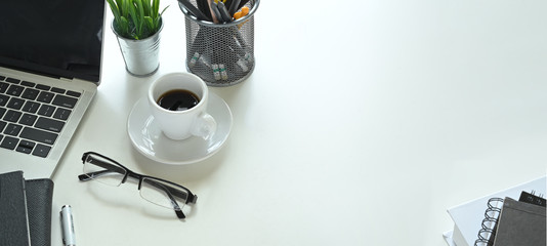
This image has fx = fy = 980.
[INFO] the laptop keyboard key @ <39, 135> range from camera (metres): 1.123
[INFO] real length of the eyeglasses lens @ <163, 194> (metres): 0.053
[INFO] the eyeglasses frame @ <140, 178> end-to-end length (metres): 0.135
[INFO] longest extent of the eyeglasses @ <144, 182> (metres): 0.136
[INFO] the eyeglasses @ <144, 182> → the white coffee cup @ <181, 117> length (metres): 0.088
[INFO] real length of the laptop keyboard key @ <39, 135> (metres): 0.042
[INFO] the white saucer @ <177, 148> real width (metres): 0.119
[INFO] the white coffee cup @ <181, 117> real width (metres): 0.069
